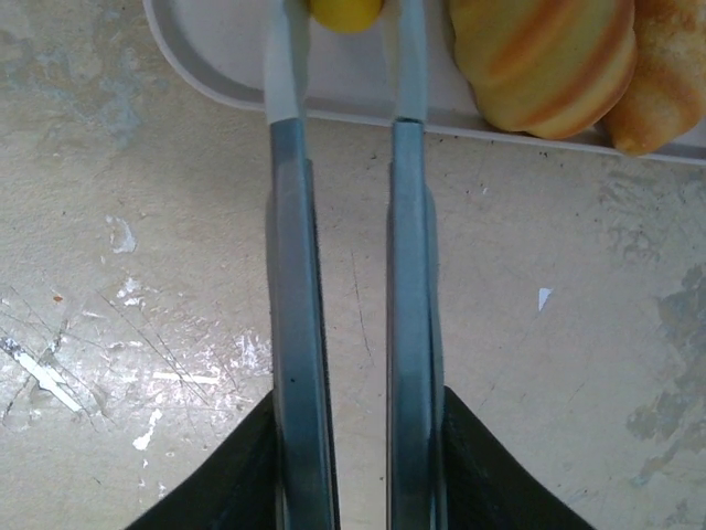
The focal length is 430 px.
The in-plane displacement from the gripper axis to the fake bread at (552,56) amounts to 2.8 inches right and 2.6 inches up.
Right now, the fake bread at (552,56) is 5.8 inches from the gripper tips.
